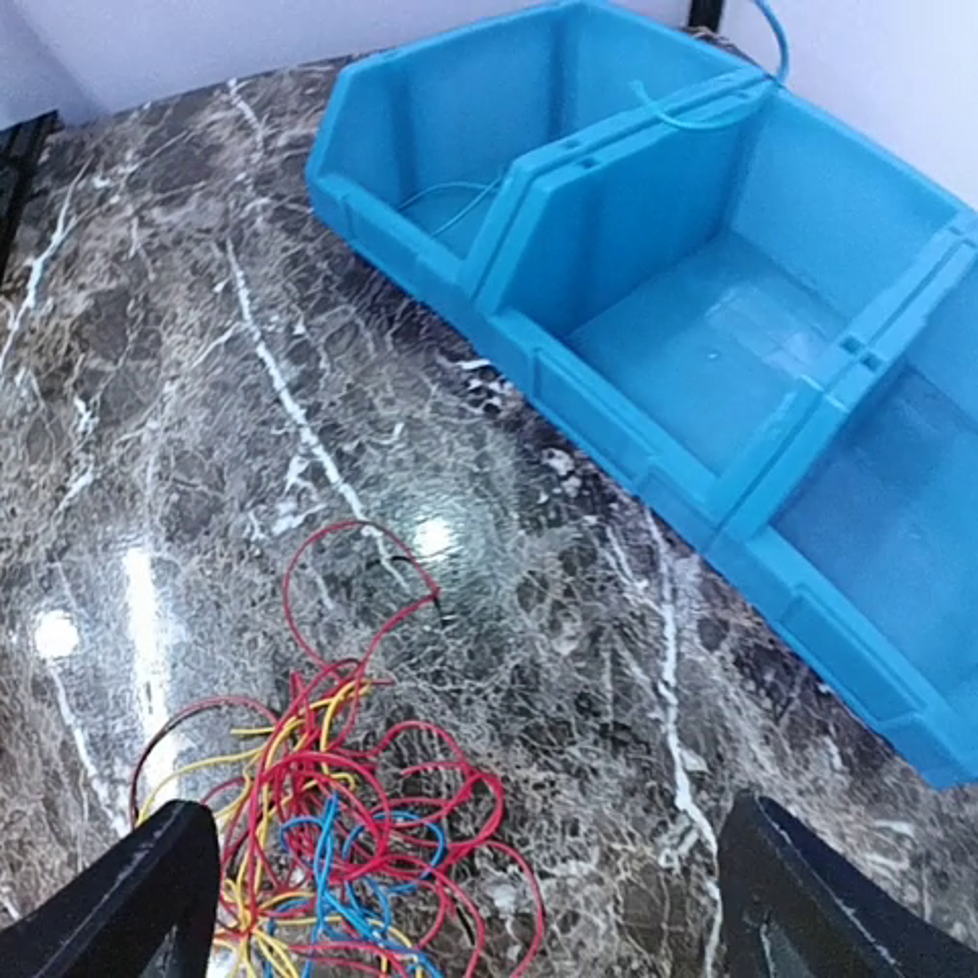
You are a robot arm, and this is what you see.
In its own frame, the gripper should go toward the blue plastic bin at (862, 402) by fifteen centimetres to the right and two centimetres up.
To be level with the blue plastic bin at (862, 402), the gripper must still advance sixteen centimetres.
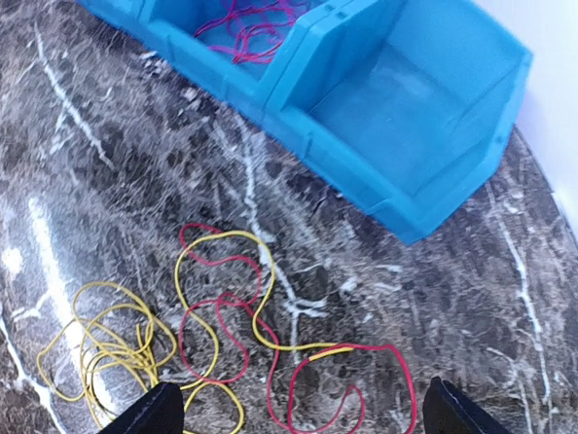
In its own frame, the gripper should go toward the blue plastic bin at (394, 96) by ten centimetres to the right and eight centimetres up.
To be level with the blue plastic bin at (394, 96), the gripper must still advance thirty centimetres.
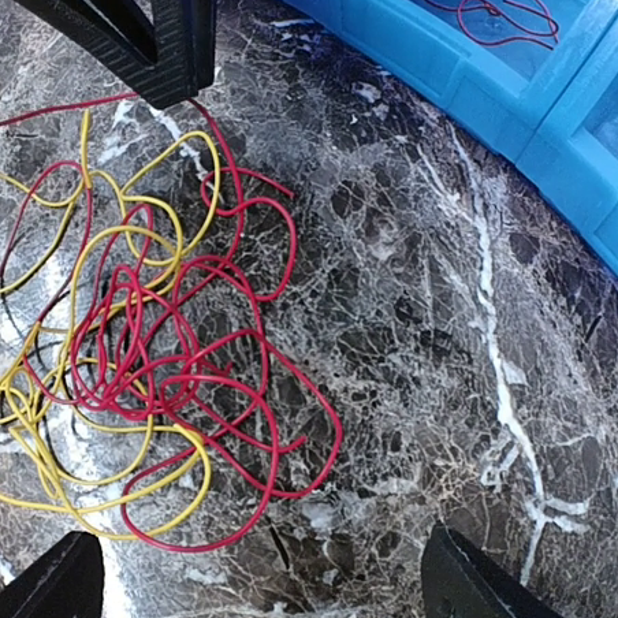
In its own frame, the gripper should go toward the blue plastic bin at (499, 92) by nine centimetres to the right and ten centimetres up.
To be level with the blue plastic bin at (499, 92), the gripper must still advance eleven centimetres.
